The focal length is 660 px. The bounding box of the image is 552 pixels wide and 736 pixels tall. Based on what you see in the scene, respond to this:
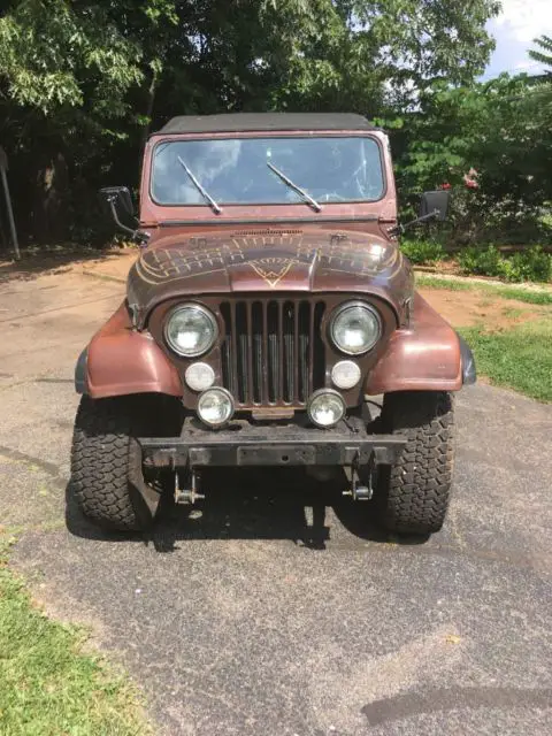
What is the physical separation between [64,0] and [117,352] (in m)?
7.67

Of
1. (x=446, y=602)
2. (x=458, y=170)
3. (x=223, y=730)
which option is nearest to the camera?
(x=223, y=730)

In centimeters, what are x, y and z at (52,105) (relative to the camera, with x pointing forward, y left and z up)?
(863, 291, 342)

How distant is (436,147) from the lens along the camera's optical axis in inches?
440

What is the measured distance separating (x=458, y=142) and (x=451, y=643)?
1023 cm

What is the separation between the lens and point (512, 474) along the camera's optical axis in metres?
3.80

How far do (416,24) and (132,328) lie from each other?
11.4m

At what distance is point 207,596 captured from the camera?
106 inches

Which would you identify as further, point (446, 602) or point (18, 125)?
point (18, 125)

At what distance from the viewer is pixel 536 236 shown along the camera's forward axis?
1114cm

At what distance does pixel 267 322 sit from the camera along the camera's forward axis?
266cm

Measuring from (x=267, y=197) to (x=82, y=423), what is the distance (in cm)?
166

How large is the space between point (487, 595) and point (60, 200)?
1314 centimetres

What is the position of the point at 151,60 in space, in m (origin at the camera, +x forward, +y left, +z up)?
(10.80, 2.03, 5.01)

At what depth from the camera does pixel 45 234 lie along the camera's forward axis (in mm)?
13891

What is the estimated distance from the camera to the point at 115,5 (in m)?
9.84

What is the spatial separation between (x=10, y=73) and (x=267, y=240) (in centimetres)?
638

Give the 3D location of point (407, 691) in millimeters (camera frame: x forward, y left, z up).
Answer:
(2205, -437, -1075)

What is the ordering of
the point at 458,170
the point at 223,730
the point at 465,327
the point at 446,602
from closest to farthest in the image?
the point at 223,730 < the point at 446,602 < the point at 465,327 < the point at 458,170

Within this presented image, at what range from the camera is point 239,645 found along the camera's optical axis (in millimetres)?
2414

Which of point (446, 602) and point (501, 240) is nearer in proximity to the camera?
point (446, 602)

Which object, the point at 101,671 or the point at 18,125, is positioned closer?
the point at 101,671

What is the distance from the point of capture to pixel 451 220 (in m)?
11.7
